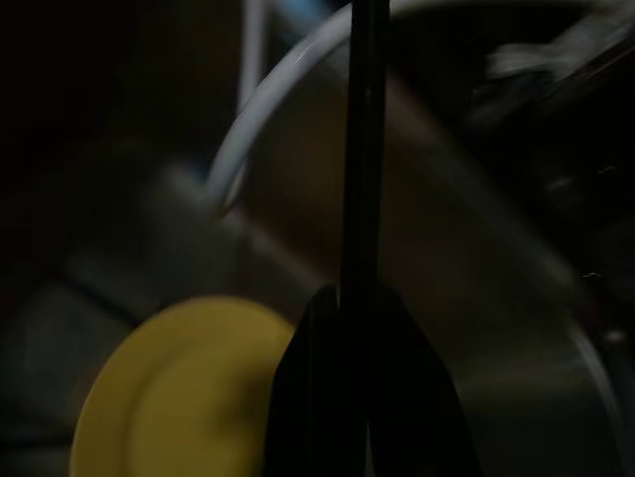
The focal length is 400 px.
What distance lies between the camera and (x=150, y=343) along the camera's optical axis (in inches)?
10.15

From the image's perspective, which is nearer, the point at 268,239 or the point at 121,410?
the point at 121,410

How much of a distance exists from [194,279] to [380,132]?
31.8 cm

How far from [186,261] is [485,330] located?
0.922ft

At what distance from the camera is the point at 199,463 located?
255 mm

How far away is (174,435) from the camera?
0.250 metres

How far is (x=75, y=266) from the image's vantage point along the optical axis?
1.061ft

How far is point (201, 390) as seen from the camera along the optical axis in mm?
265

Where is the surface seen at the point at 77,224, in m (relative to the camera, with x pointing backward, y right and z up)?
(-0.328, -0.191, 0.007)

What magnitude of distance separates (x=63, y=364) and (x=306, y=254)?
0.720 feet

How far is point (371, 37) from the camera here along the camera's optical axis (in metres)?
0.091

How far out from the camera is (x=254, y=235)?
15.44 inches

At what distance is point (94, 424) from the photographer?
0.818ft

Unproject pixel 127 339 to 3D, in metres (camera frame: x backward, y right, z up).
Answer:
(-0.251, -0.115, -0.067)

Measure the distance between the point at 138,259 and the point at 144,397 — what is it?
141mm

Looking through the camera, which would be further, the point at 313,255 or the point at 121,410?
the point at 313,255

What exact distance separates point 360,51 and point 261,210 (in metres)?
0.284

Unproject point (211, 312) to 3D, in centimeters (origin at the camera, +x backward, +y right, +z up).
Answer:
(-28.3, -7.1, -5.6)

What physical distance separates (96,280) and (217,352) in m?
0.131

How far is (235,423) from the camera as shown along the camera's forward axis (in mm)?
269
